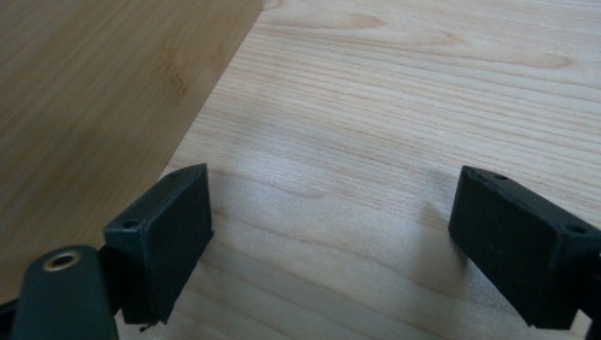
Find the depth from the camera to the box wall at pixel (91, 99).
7.7 centimeters
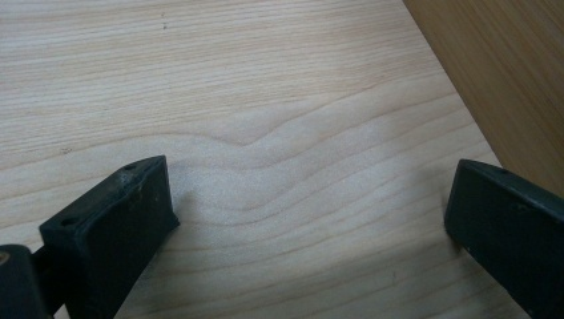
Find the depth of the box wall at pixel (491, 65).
11.2 centimeters
